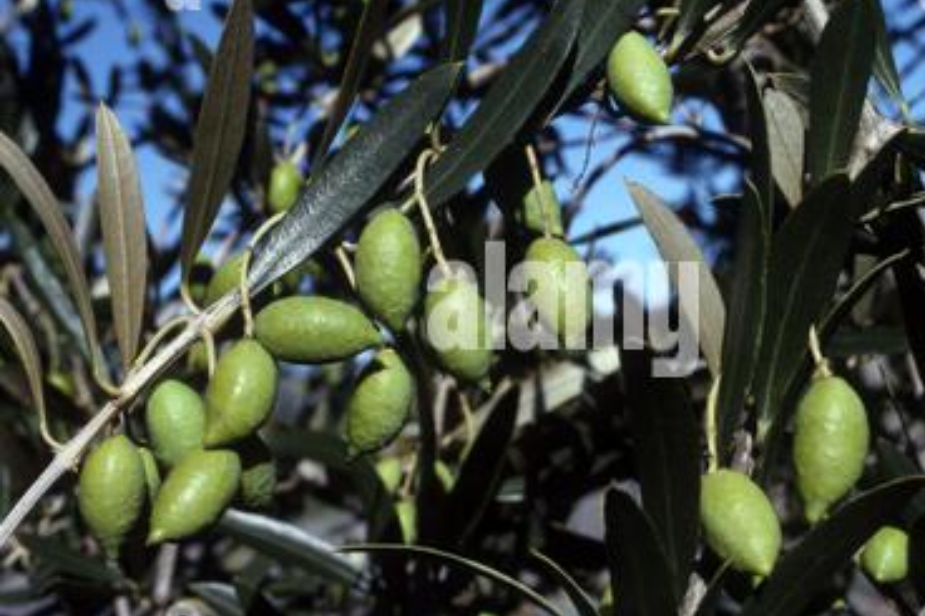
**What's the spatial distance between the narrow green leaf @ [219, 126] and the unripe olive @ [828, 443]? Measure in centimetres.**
12.3

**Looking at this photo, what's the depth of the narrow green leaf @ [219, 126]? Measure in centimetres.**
32.9

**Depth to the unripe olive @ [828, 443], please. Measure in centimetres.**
31.3

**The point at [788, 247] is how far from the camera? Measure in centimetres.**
32.3

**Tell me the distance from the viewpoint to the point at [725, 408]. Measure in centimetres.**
33.5

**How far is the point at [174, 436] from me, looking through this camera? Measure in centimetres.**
31.5

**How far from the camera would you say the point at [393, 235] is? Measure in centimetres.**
30.4

